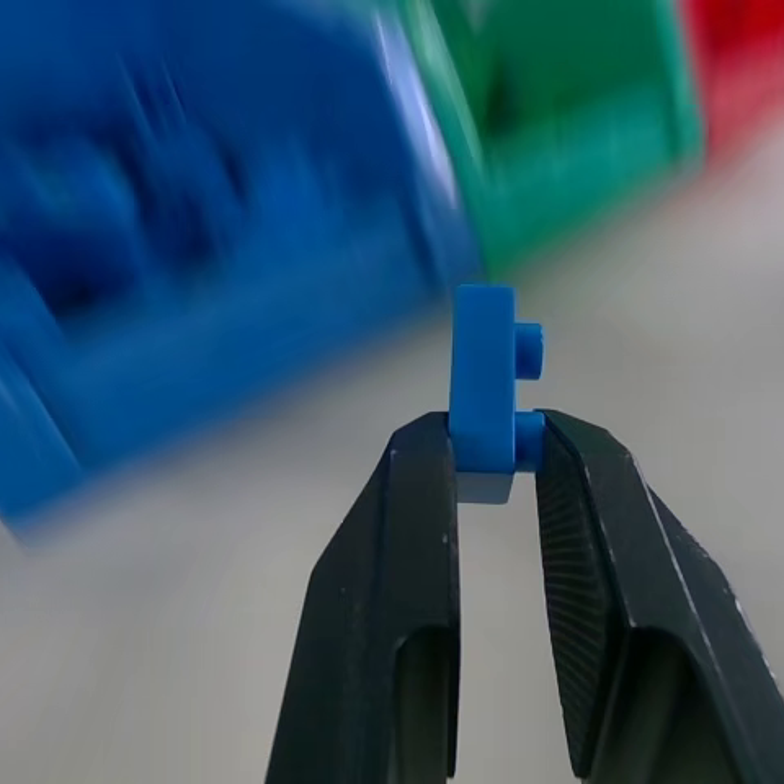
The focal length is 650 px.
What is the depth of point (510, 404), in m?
0.093
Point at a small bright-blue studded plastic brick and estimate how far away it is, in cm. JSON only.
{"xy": [489, 387], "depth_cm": 9.4}
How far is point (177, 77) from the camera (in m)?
0.212
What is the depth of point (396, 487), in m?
0.074
